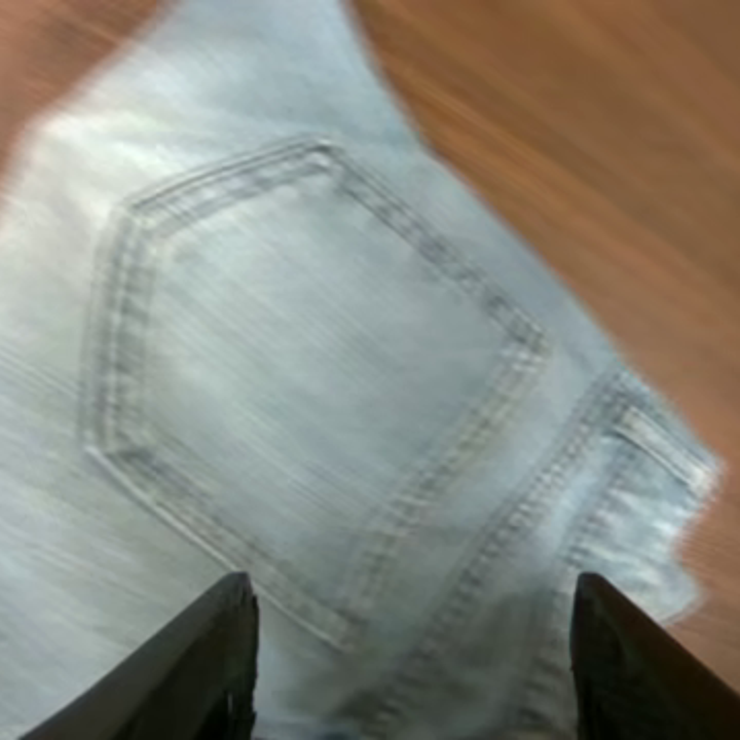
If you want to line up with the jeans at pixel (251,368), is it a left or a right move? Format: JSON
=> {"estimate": "left"}
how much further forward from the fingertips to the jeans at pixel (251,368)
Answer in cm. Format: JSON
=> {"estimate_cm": 13.9}
